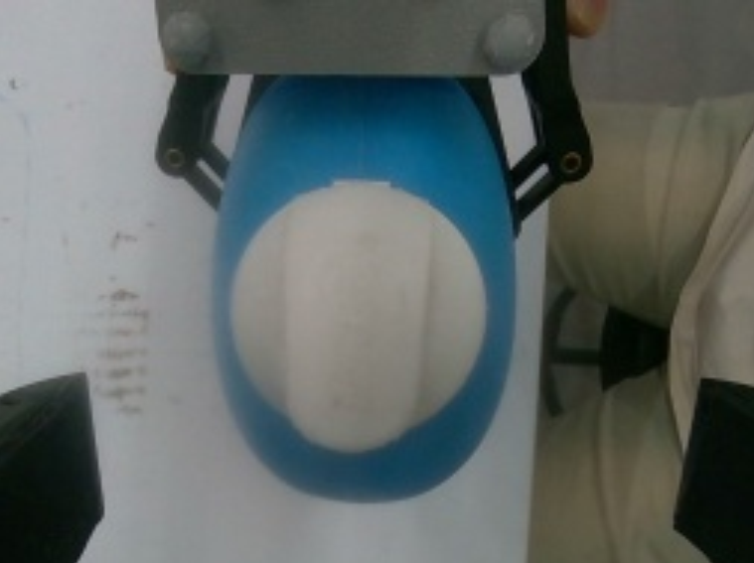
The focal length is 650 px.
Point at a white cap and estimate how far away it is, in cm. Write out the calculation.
Position in the image: (359, 311)
Edges: (268, 402), (449, 220)
Size in pixels = sqrt((449 - 268)^2 + (402 - 220)^2) = 257 px
Actual size: about 3.9 cm
Distance from the camera = focal length * actual size / size in pixels = 650 * 3.9 / 257 = 9.9 cm
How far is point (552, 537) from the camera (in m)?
0.507
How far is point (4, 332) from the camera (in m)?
0.374
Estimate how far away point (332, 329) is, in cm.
9.4
